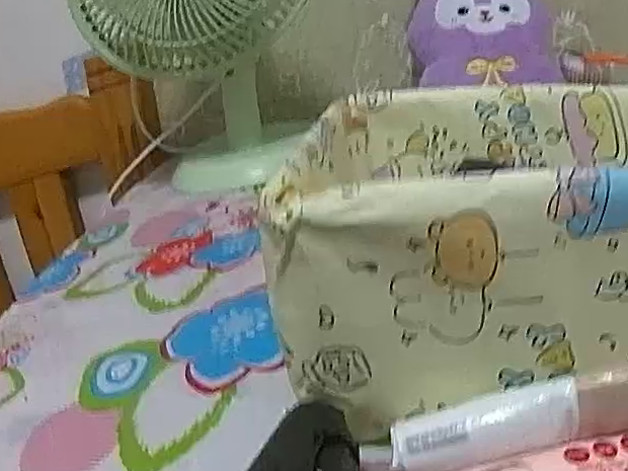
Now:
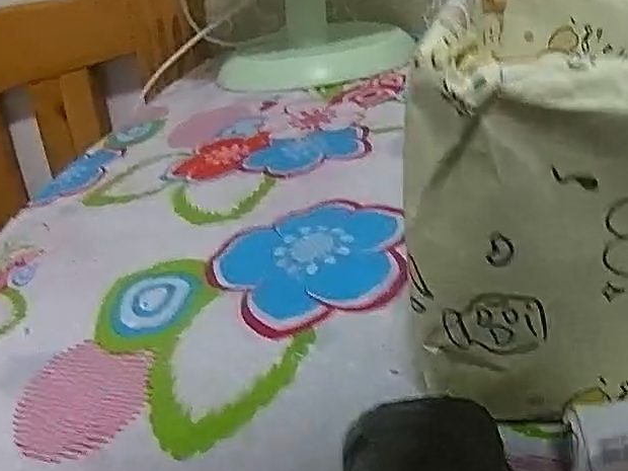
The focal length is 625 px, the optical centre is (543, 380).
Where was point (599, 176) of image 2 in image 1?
[377, 262]
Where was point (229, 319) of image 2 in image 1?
[177, 382]
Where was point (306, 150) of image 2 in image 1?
[240, 245]
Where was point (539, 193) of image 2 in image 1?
[342, 279]
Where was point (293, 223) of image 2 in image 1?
[225, 307]
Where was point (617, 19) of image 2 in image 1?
[457, 120]
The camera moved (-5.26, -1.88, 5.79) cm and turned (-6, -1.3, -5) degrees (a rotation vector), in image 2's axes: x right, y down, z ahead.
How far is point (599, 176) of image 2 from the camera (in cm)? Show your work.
Match in image 1: (377, 262)
Lens distortion: too large to triangulate
Depth: about 11.2 cm
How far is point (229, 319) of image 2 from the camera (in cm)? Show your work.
Match in image 1: (177, 382)
Lens distortion: too large to triangulate
Depth: about 19.8 cm
